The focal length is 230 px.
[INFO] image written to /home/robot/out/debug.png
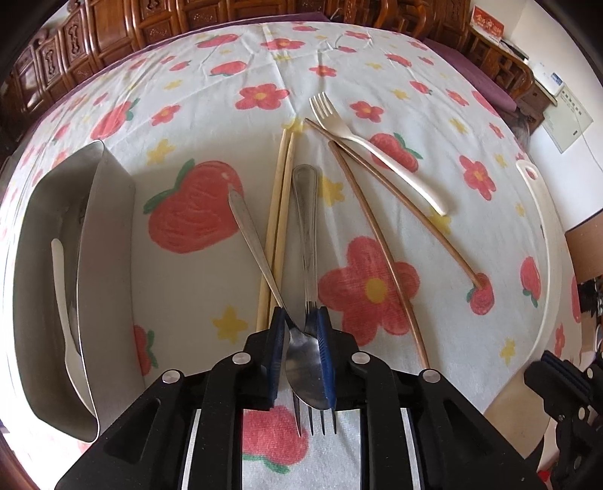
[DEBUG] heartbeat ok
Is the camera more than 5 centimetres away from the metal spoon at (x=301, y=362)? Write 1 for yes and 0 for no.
1

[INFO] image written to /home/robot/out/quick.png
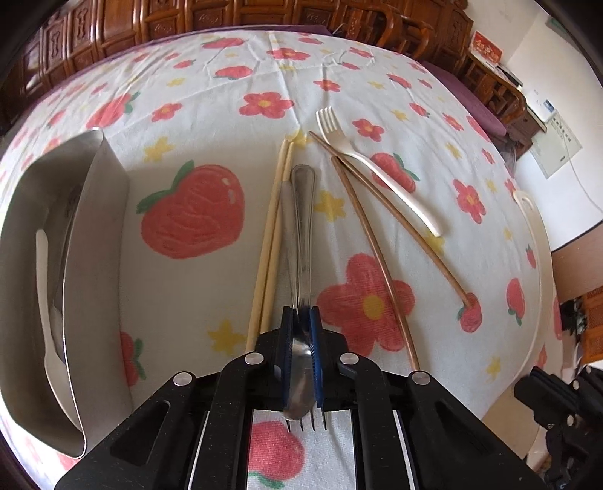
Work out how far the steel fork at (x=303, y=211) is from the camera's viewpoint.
15.6 centimetres.

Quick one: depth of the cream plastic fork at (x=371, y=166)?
17.9 centimetres.

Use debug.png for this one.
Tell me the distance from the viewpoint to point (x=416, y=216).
15.9 centimetres.

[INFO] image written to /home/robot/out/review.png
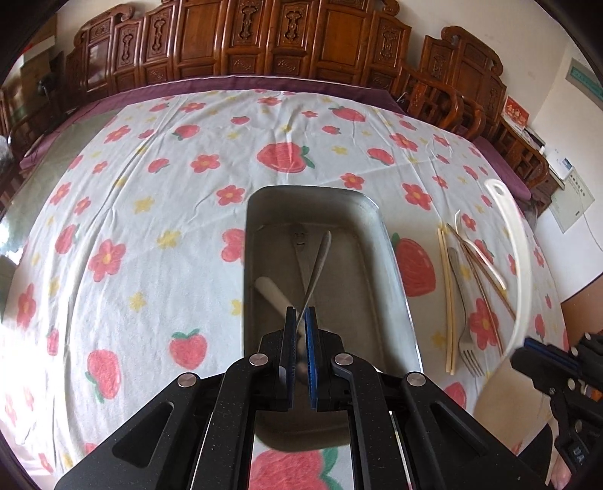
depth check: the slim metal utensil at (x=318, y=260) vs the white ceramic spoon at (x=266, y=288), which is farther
The slim metal utensil.

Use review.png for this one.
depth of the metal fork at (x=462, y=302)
23.1 centimetres.

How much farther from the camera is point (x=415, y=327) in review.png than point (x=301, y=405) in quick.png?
10.2 centimetres.

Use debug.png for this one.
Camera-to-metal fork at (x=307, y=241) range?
14.8 centimetres.

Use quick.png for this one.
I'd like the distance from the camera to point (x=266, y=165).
16.8 centimetres.

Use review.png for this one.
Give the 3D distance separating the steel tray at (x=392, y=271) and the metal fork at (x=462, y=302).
13.9 centimetres.

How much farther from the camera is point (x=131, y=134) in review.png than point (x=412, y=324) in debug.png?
18.8 centimetres.

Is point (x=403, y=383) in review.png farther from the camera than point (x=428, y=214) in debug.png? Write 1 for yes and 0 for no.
0

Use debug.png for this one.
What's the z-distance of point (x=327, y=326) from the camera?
10.0 centimetres.

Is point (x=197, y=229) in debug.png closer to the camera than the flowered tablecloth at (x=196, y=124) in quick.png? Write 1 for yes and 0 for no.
1

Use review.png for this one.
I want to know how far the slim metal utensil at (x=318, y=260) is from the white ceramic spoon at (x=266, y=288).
6.2 centimetres.

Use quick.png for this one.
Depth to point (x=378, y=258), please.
15.4 centimetres.

